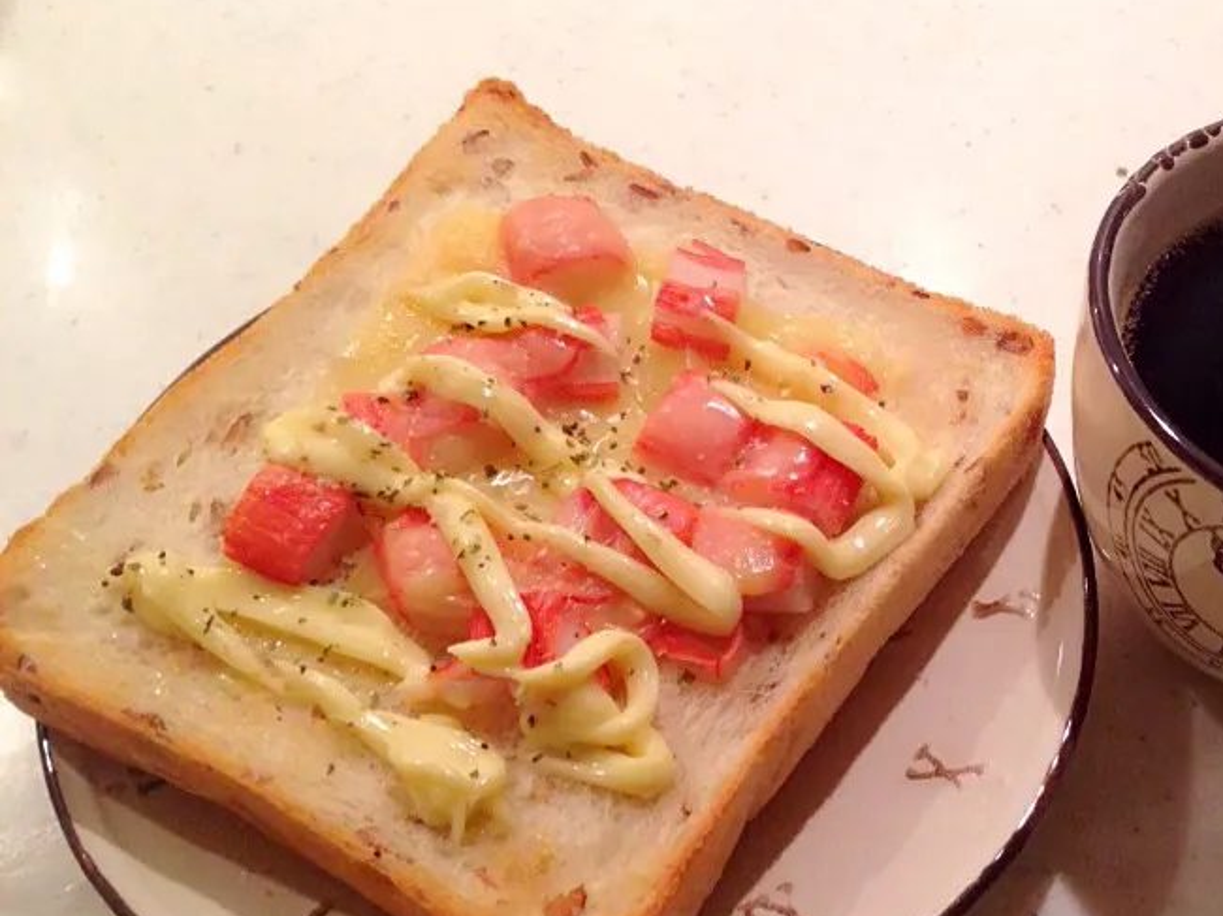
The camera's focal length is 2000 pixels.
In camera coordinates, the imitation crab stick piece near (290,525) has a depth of 33.3 centimetres.
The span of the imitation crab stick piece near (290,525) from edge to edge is 2.0 centimetres.
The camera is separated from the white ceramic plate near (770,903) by 32.1 centimetres.
